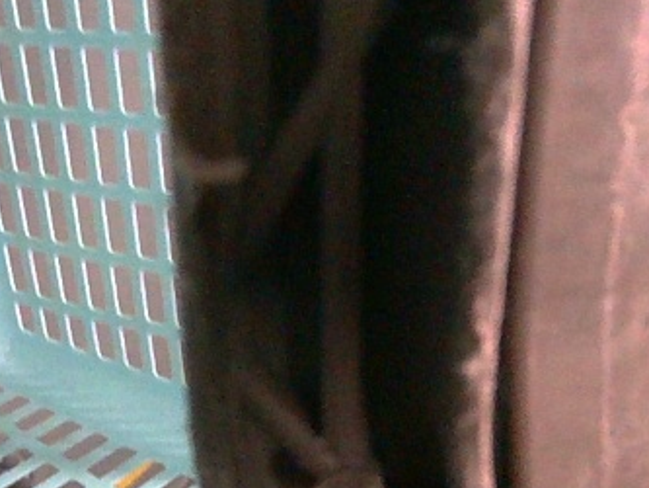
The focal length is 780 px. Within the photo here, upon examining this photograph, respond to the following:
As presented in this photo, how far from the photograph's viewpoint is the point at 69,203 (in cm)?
31.2

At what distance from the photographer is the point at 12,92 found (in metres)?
0.307

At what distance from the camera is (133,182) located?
0.293 metres

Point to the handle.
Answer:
(382,344)

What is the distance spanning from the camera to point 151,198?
0.292m

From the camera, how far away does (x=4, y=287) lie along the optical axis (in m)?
0.342

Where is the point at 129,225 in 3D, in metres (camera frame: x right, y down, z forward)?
(-0.074, -0.007, 0.301)

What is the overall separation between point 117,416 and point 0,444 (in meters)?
0.046

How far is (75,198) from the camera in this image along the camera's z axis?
0.309m

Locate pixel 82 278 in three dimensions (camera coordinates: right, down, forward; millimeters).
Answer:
(-99, 14, 320)

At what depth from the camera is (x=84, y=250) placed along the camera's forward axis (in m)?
0.315

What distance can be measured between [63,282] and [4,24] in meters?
0.101

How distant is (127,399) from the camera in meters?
0.319
